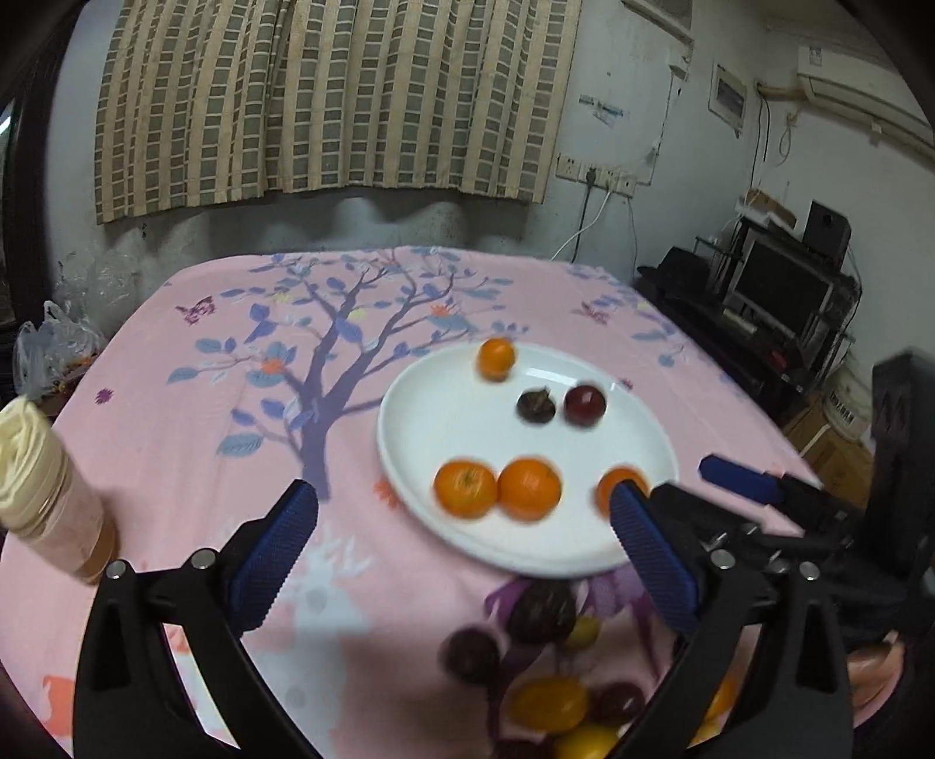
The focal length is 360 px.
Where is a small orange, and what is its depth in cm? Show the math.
Position in the image: (497, 359)
Endpoints: (487, 380), (504, 337)
Size in the image = sqrt((504 - 487)**2 + (380 - 337)**2) = 46 px
Actual size ~ 4.6 cm
Depth = focal length * actual size / size in the image = 360 * 4.6 / 46 = 36.0 cm
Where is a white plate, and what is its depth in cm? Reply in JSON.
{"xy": [443, 421], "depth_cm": 31.1}
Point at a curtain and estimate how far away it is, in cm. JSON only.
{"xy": [328, 98], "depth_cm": 62.0}
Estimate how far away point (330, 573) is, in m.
0.19
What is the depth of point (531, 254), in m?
1.16
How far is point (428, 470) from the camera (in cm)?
26.6
